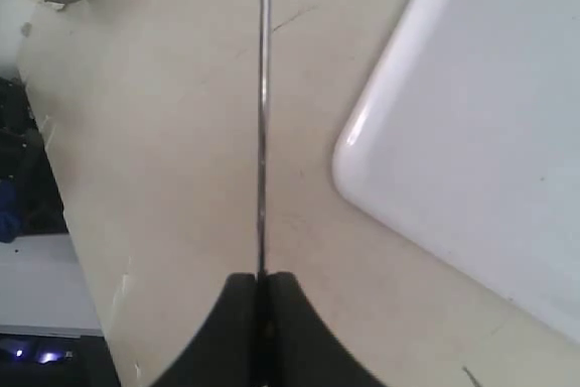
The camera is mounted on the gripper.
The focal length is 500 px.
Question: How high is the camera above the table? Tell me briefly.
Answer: It's 21.0 centimetres up.

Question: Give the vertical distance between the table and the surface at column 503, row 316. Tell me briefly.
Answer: Its height is 0.0 centimetres.

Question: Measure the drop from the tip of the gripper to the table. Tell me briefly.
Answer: The drop is 13.4 centimetres.

